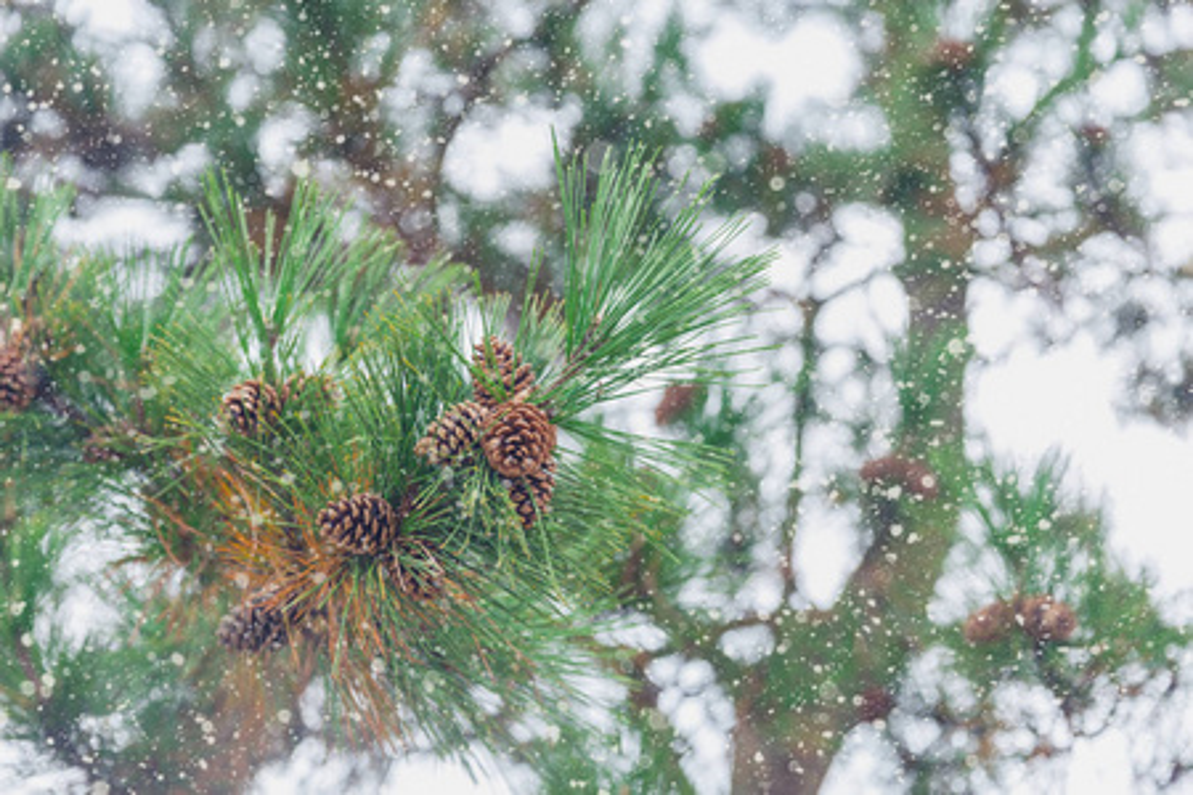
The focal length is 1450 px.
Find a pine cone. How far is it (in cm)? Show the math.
Position in the image: (359, 523)
Edges: (319, 520), (396, 526)
Size in pixels = √((396 − 319)² + (526 − 520)²) = 77 px
Actual size ≈ 5.0 cm
Depth = focal length × actual size ÷ size in pixels = 1450 × 5.0 ÷ 77 = 94.2 cm
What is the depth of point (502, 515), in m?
0.954
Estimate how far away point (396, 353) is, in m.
0.958
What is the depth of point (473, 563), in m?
0.999
